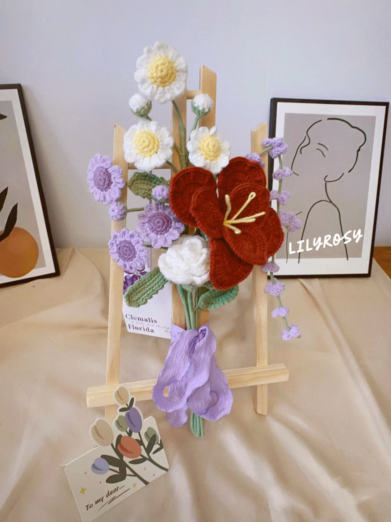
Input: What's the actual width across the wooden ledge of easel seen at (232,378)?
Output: 17 millimeters
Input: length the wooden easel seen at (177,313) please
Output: 353 millimeters
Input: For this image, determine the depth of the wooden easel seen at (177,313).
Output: 556 millimeters
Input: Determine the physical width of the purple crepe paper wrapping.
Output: 95 millimeters
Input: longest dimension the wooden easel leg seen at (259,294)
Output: 316 millimeters
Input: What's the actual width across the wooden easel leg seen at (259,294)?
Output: 14 millimeters
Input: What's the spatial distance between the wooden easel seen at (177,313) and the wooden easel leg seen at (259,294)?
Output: 92 millimeters
